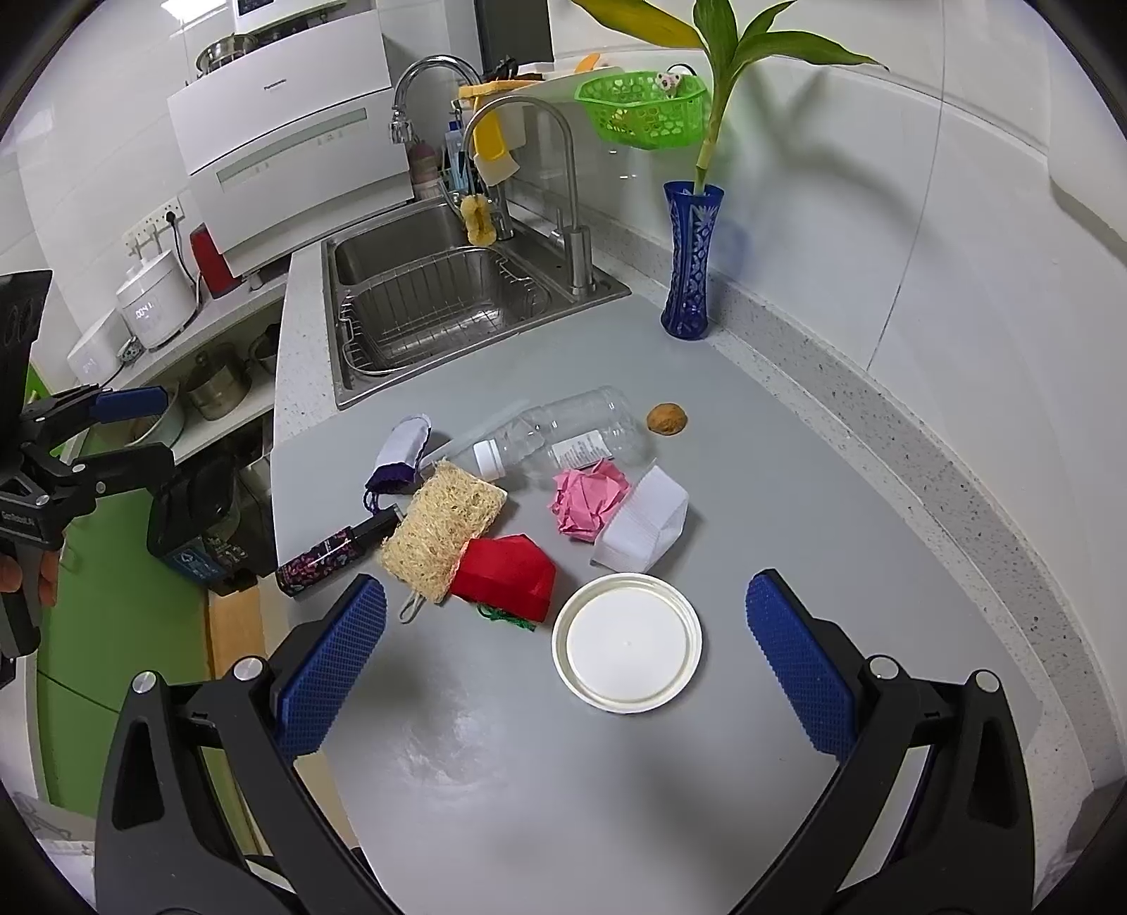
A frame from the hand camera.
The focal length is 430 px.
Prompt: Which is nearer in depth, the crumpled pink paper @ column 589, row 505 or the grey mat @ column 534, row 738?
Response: The grey mat is nearer.

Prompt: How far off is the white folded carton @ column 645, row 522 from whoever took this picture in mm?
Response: Roughly 285 millimetres.

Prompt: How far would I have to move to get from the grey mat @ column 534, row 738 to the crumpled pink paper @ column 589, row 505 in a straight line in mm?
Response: It's about 167 millimetres.

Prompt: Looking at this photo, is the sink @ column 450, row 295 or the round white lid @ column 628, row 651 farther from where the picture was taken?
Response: The sink.

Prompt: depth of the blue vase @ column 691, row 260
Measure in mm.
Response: Roughly 402 millimetres from the viewpoint.

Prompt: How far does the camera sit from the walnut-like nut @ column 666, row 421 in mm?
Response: Looks like 380 millimetres.

